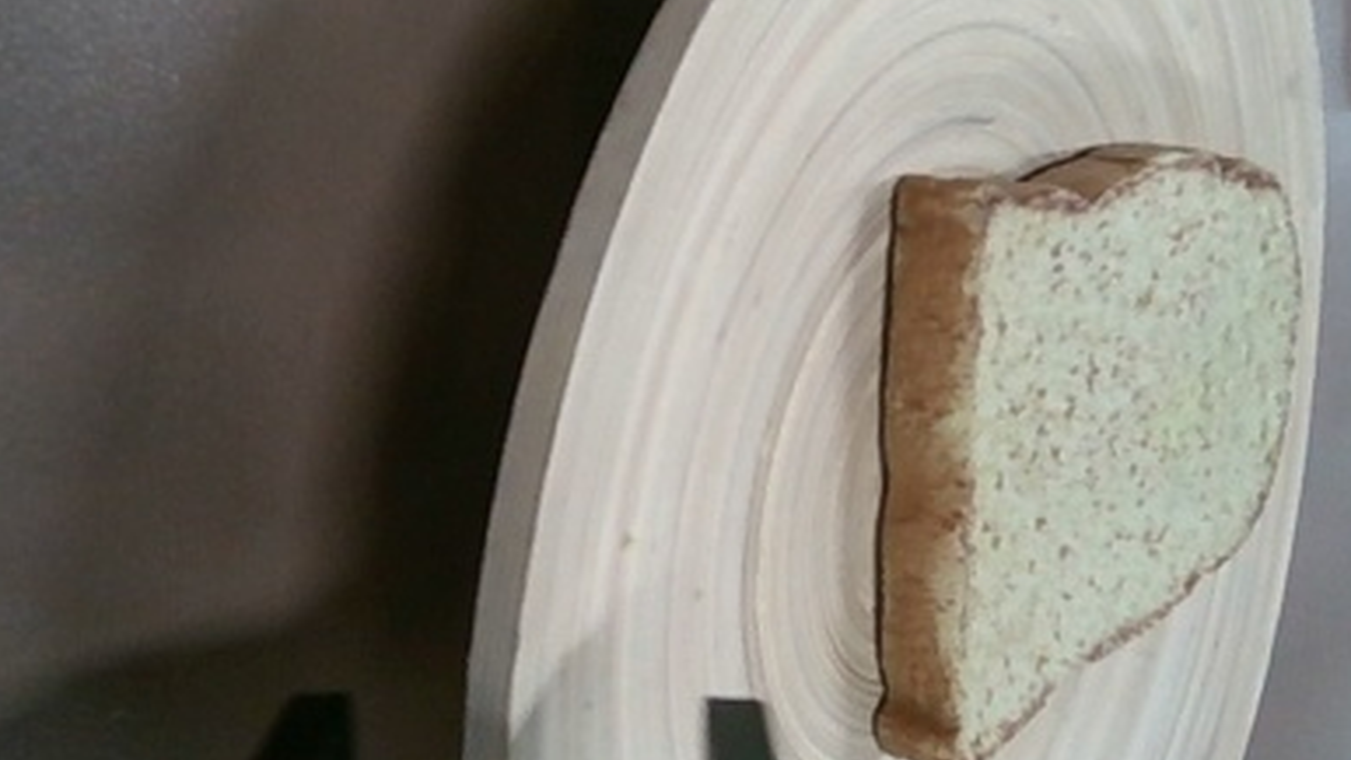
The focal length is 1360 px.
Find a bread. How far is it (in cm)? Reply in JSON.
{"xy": [1090, 432], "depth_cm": 28.3}
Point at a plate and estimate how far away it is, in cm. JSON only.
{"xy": [670, 506], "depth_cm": 19.8}
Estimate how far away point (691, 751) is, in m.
0.21
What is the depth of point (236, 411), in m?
0.17
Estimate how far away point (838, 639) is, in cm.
25.9
